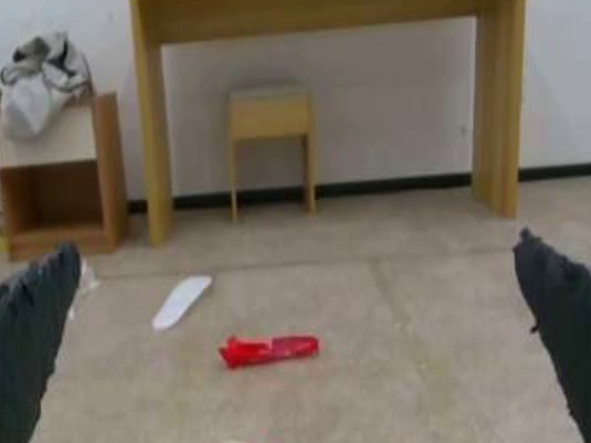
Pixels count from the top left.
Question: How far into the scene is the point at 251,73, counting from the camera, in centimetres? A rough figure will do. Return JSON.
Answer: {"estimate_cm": 239}

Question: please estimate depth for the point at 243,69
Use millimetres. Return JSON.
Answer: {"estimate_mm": 2386}

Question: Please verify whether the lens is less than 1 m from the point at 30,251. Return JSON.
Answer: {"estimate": false}

